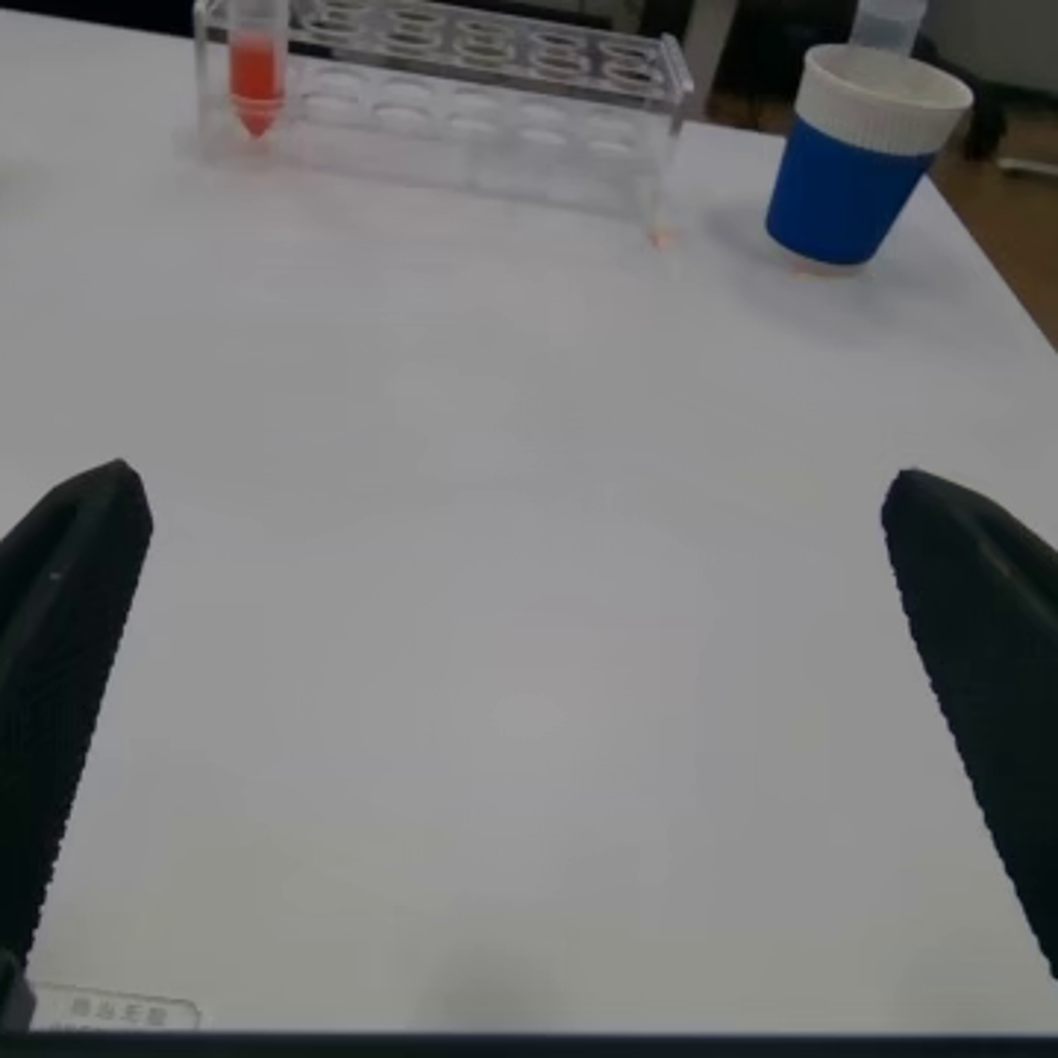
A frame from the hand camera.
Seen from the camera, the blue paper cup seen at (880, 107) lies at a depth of 431 mm.
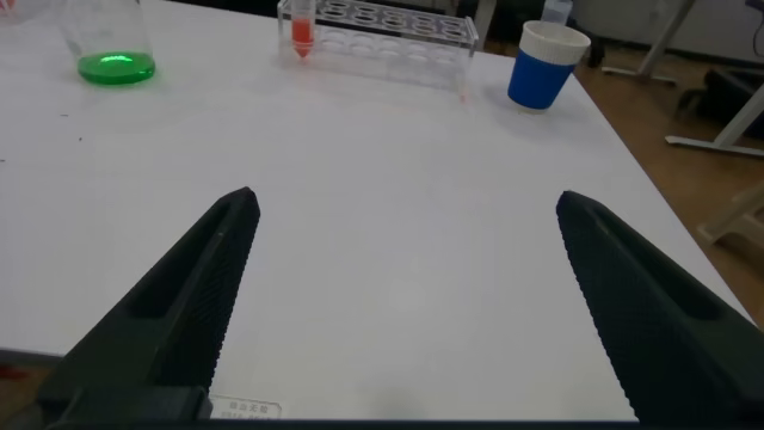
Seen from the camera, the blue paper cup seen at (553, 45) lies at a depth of 436 mm.
